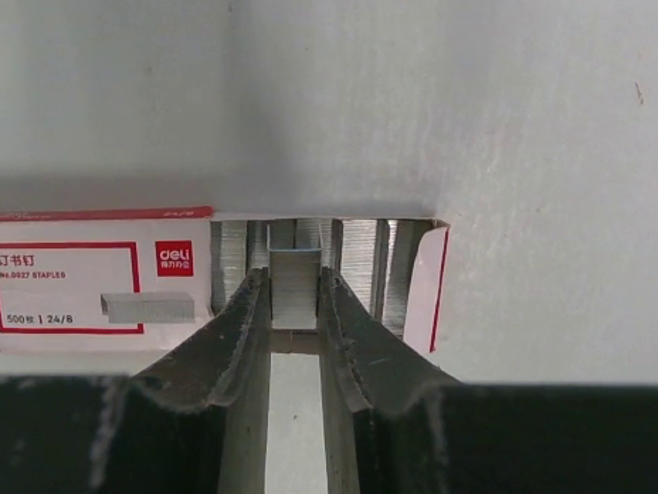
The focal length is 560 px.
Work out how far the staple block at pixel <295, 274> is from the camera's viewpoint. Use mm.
about 146 mm
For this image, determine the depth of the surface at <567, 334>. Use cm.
about 17.0 cm
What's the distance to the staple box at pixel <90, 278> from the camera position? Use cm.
about 14.8 cm
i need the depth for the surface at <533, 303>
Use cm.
about 16.7 cm
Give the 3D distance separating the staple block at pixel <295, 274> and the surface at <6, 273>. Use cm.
about 8.0 cm
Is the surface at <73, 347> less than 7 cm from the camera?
no
